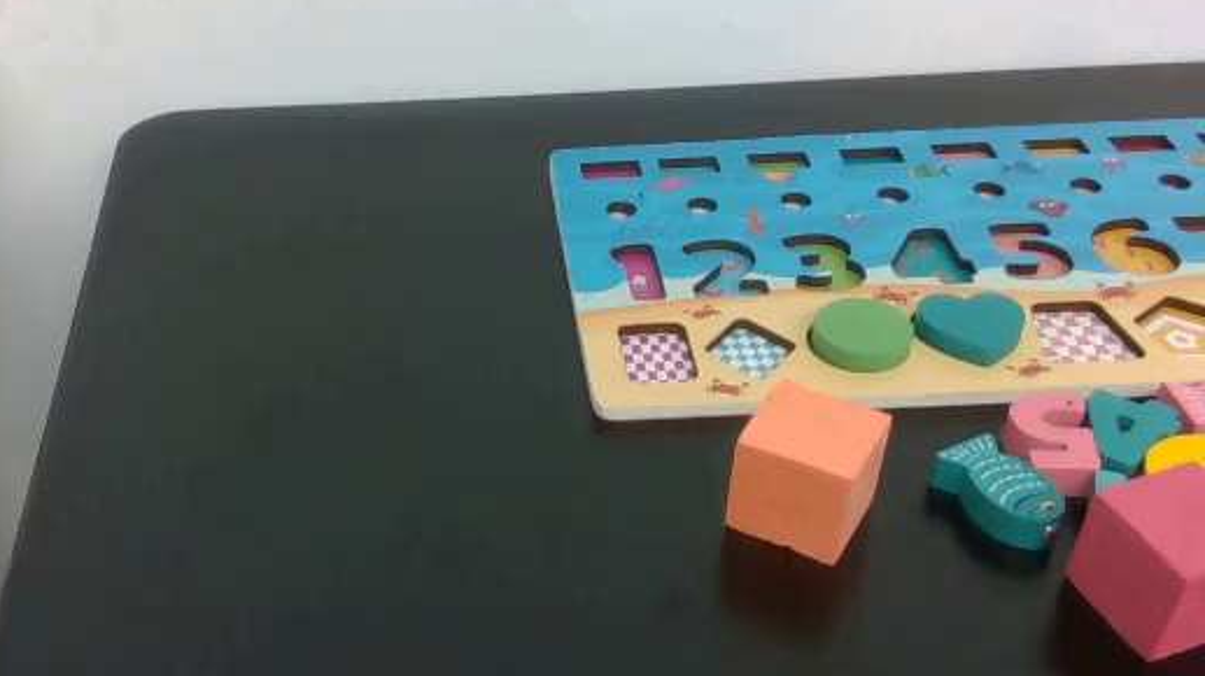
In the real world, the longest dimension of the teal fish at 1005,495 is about 4.2 cm.
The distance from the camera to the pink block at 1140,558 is 39.3 cm.
